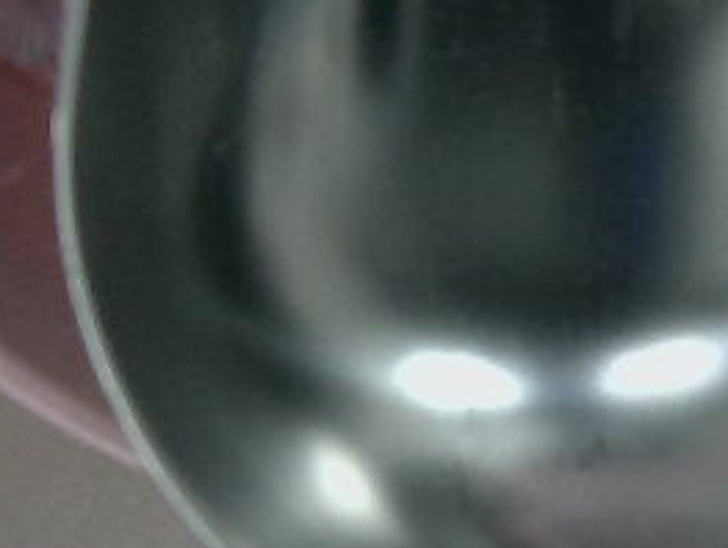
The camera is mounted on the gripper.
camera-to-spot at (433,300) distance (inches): 5.1
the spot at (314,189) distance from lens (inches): 5.1
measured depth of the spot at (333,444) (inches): 4.8
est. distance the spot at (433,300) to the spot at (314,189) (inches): 0.6
